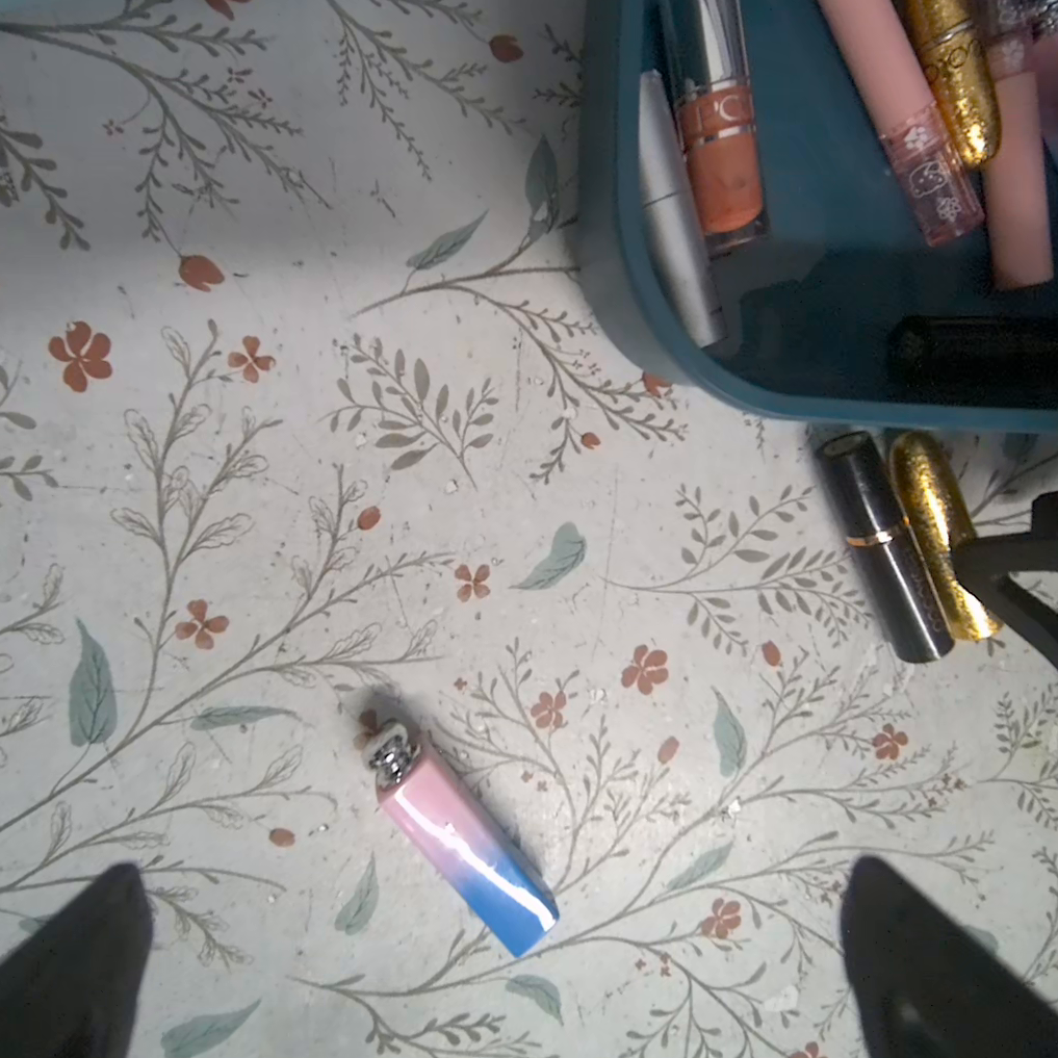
Hit the gold glitter lipstick @ (937,536) sideways toward the farthest side edge of the frame. Which way is that, right or left?
Answer: left
Suppose something hits the pink-and-blue lipstick @ (462,848) on the side opposite the gold glitter lipstick @ (937,536). Does the pink-and-blue lipstick @ (462,848) move left or right in the image?
Answer: right
